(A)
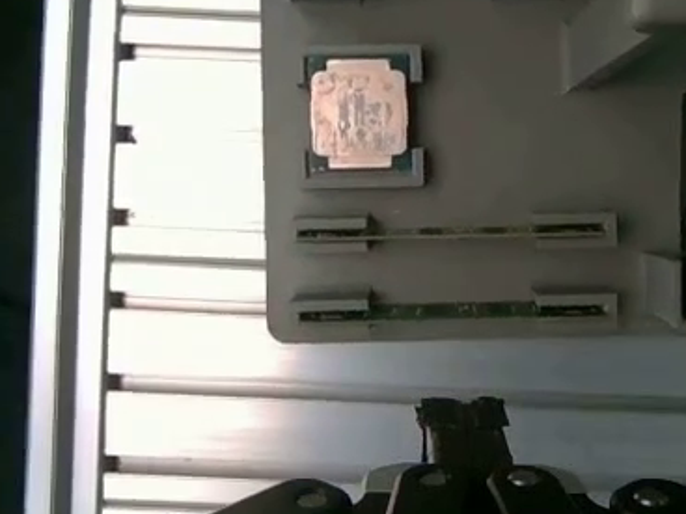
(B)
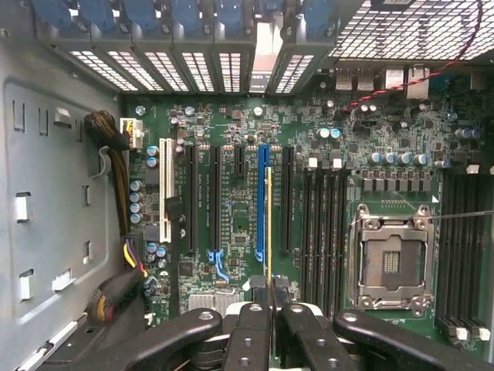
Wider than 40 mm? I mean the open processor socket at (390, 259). Yes.
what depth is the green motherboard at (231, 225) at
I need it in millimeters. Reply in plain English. Looking through the camera, the green motherboard at (231, 225) is about 267 mm away.
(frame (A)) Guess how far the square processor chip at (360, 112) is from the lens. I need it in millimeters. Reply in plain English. The range from the camera to the square processor chip at (360, 112) is 330 mm.
